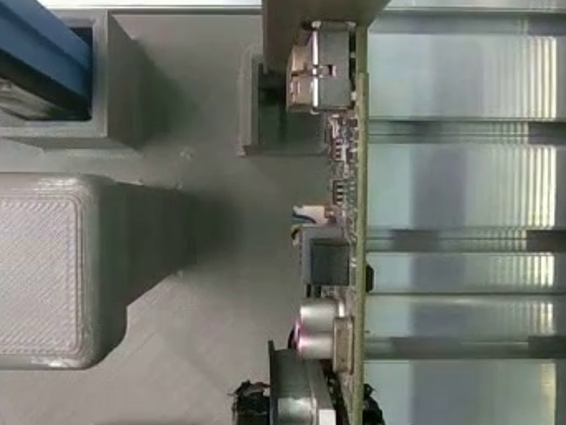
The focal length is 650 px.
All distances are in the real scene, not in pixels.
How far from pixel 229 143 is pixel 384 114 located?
0.189 feet

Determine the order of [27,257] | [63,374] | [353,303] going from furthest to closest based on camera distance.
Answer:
[63,374] > [353,303] > [27,257]

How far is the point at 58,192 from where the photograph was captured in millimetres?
92

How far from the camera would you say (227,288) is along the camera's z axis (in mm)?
234

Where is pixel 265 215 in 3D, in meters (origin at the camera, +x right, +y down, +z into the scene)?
(-0.006, 0.001, 0.234)

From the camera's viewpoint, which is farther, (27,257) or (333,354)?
(333,354)

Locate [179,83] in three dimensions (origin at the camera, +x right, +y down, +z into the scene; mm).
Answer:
(-37, -46, 233)

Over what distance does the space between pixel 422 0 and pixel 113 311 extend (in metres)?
0.183

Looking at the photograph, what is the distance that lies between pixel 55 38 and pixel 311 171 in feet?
0.331

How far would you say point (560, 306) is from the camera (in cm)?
24.0

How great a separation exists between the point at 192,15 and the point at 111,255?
0.155 m

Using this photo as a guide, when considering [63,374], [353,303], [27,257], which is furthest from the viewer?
[63,374]

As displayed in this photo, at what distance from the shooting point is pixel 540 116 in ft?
0.783

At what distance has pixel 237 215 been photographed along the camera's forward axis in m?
0.234

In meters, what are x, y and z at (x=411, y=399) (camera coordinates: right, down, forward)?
(0.047, 0.069, 0.241)

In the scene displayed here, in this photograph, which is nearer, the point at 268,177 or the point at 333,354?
the point at 333,354

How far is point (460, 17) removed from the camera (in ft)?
0.780

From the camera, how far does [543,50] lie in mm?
238

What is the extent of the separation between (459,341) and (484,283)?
0.92 inches

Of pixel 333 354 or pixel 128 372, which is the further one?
pixel 128 372

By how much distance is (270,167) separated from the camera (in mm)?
234

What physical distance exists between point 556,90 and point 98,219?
19.7 centimetres

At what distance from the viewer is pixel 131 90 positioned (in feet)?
0.714
